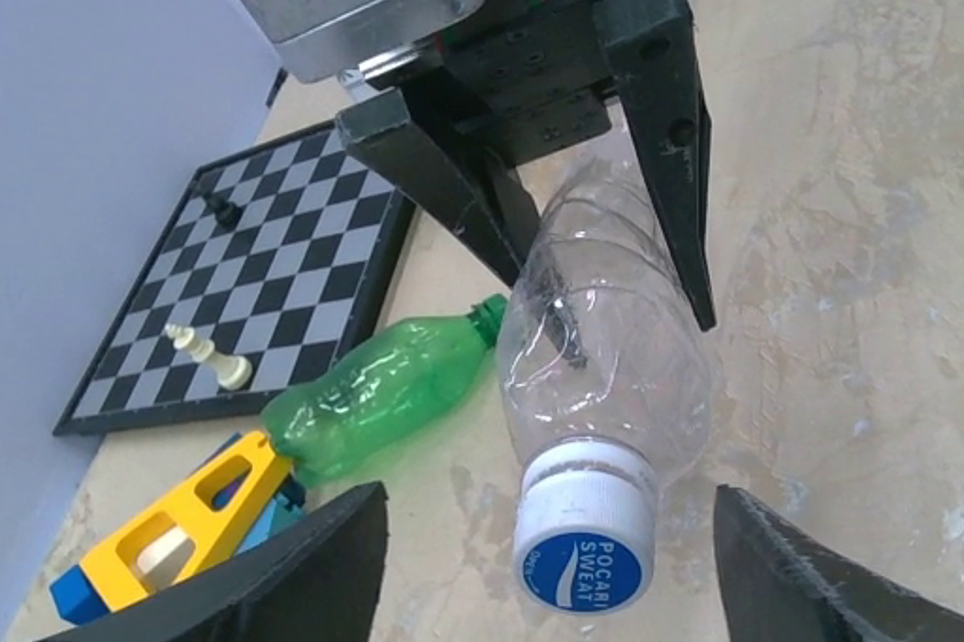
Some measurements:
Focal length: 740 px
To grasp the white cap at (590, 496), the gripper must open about 3 cm.
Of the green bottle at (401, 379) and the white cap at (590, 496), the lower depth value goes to the white cap.
